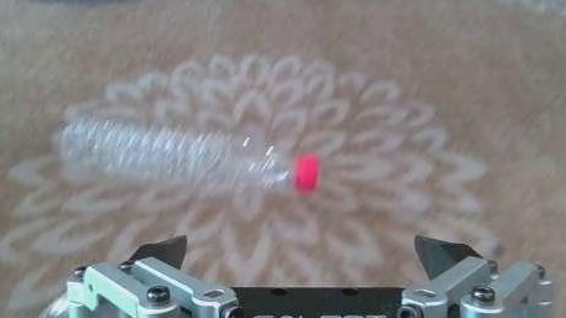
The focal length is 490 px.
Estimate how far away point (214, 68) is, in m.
0.625
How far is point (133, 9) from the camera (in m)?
0.759
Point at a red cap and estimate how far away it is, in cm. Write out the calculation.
Position in the image: (307, 162)
Endpoints: (307, 154), (307, 191)
Span in pixels = 191 − 154 = 37 px
True span ≈ 3.2 cm
Depth = focal length × true span / span in pixels = 490 × 3.2 / 37 = 42.4 cm
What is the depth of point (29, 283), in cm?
37.4
